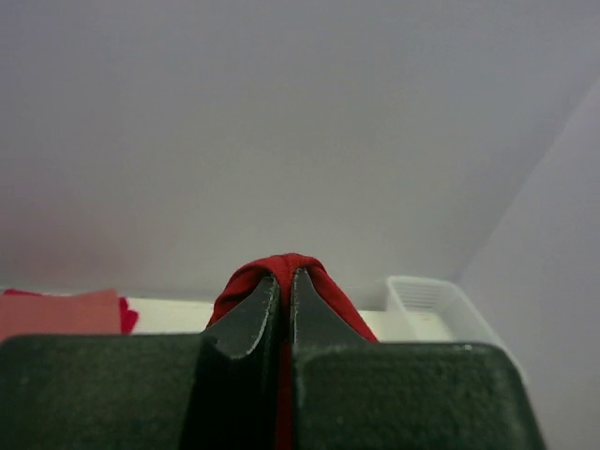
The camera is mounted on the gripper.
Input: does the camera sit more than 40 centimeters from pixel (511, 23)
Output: Yes.
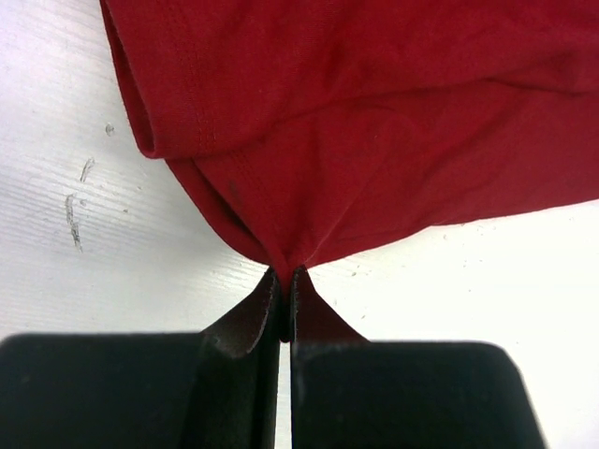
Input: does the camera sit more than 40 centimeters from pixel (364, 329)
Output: No.
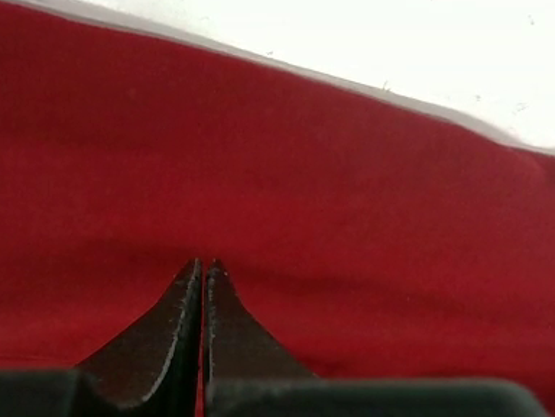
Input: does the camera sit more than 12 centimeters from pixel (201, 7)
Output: Yes.
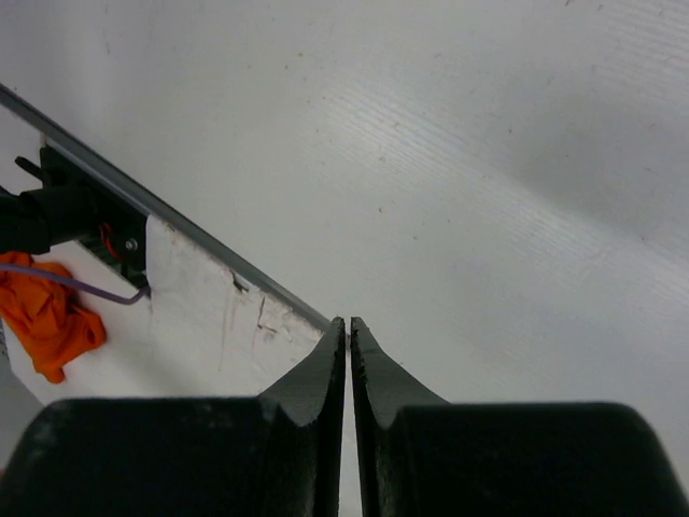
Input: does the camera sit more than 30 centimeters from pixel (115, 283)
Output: Yes.
